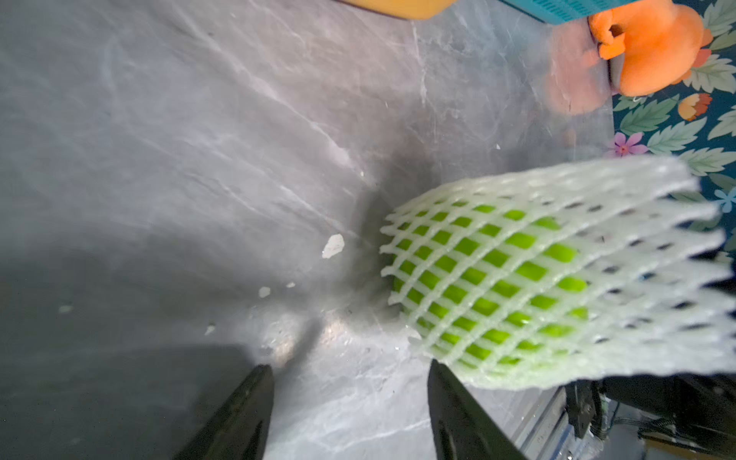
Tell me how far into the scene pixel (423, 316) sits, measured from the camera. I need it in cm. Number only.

11.2

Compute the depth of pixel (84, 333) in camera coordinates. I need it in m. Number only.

0.072

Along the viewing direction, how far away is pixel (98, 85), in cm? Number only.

7.5

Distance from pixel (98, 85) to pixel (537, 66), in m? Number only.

0.353

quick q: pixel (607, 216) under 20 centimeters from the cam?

Yep

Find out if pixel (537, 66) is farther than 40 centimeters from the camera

Nope

